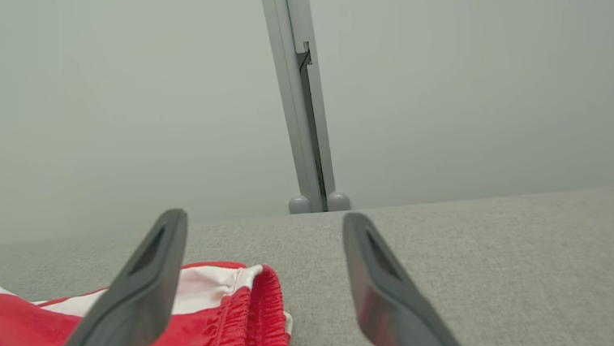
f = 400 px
Of the point at 499,339 and the point at 107,338, the one in front from the camera's view is the point at 107,338.
The range from the camera to the point at 88,117 is sixty-nine centimetres.
Measured from the camera, the point at 53,17 is sixty-two centimetres away.
